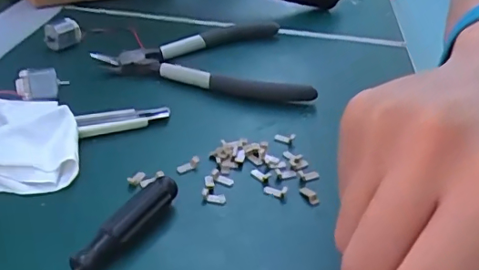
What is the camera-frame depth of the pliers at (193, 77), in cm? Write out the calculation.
Opposite edges: (91, 52), (317, 96)
Physical size across the line of sight ~ 17.4 cm
Size in the image = sqrt((317 - 91)**2 + (96 - 52)**2) = 230 px
Focal length ~ 510 px
Depth = focal length * physical size / size in the image = 510 * 17.4 / 230 = 38.6 cm
